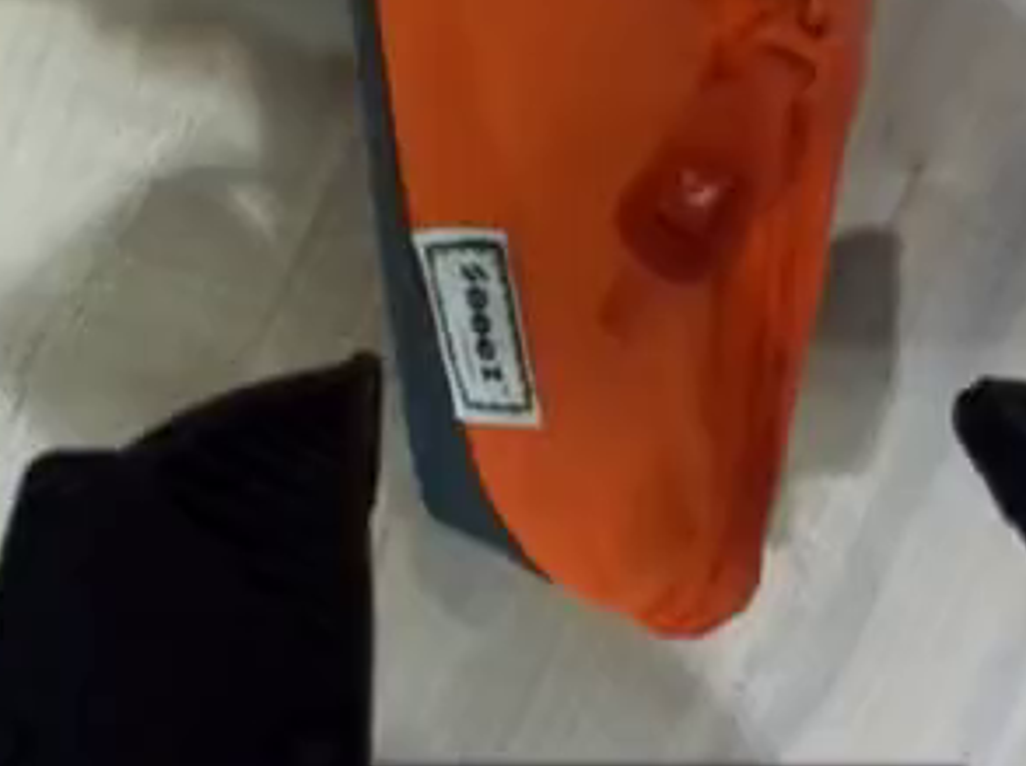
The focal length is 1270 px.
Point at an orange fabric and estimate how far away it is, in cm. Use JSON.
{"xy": [625, 54], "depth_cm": 19.5}
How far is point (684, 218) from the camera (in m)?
0.19
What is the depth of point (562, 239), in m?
0.21
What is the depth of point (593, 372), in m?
0.22
